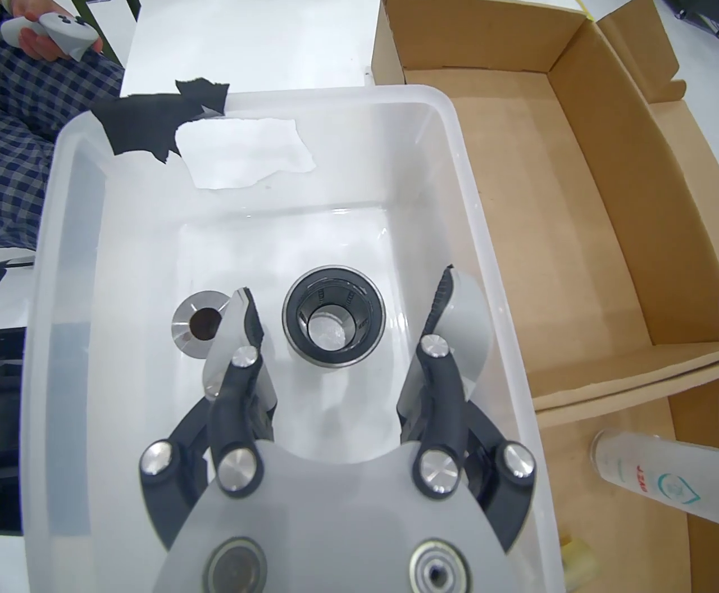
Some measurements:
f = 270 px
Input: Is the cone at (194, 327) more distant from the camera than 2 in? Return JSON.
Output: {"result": true}
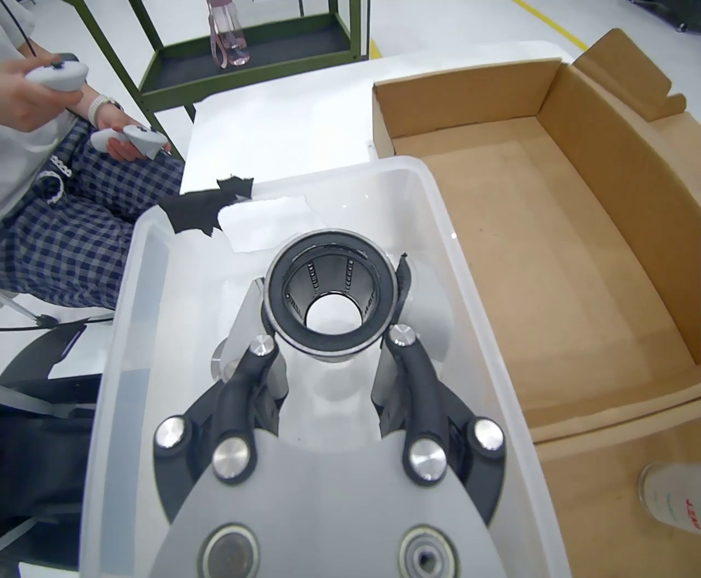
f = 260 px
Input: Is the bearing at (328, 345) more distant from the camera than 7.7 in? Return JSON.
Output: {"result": false}
